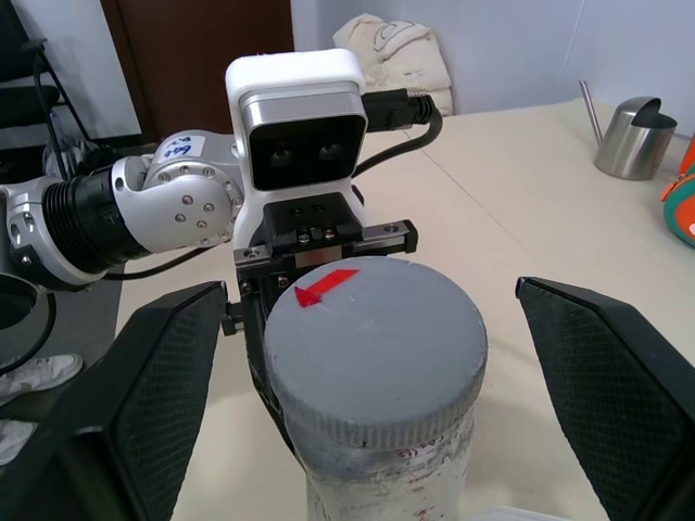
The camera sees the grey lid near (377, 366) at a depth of 9 centimeters.
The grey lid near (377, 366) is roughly 5 centimeters across.
